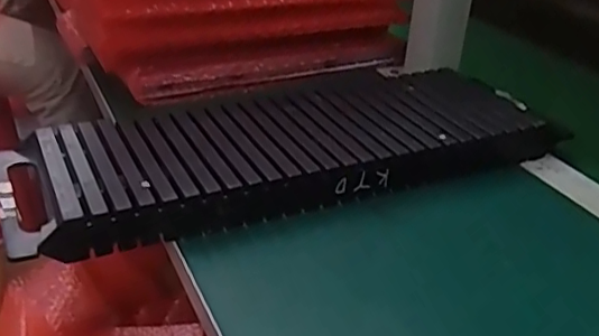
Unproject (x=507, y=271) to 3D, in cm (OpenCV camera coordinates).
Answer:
(13.3, 6.6, 43.4)

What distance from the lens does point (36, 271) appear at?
108.0 centimetres

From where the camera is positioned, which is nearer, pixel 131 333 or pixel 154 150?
pixel 154 150

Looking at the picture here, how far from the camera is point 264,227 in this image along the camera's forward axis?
0.471 metres

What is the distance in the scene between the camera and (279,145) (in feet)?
1.676

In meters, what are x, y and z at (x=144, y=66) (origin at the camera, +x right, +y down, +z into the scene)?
(-0.149, -0.098, 0.631)

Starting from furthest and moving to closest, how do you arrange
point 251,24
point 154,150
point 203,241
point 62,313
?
point 62,313, point 251,24, point 154,150, point 203,241

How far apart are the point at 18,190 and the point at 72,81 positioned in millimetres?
953

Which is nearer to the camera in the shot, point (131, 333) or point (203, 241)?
point (203, 241)

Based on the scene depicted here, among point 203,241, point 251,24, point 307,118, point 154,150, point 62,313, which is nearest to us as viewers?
point 203,241

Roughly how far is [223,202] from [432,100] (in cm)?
25.0

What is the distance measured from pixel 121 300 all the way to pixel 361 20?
0.665 metres

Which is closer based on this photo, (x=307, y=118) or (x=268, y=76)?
(x=307, y=118)

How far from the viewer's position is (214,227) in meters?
0.454

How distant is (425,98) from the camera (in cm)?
60.8

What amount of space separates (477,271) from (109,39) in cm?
37.6

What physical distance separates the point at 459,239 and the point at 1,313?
0.806 m

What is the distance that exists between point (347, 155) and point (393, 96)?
122mm

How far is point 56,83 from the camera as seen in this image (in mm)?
1386

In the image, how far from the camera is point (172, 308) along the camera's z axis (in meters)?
1.137

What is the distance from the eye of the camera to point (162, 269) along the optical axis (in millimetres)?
1104

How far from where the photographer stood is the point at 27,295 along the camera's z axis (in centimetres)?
105.3

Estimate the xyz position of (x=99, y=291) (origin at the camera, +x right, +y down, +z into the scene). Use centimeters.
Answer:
(-33.3, 20.6, 109.1)
